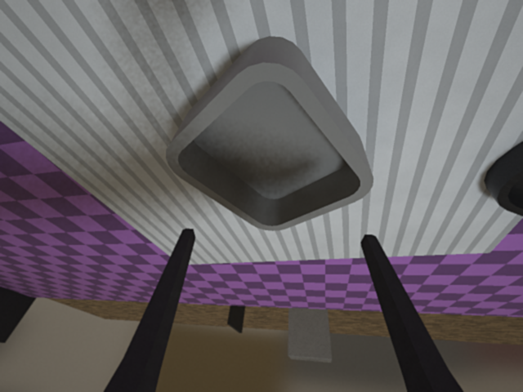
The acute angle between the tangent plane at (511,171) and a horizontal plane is 89 deg.
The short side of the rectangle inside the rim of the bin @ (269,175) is 96 mm.
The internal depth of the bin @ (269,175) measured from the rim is 33 mm.
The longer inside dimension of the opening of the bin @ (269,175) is 108 mm.
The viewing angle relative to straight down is 50 deg.
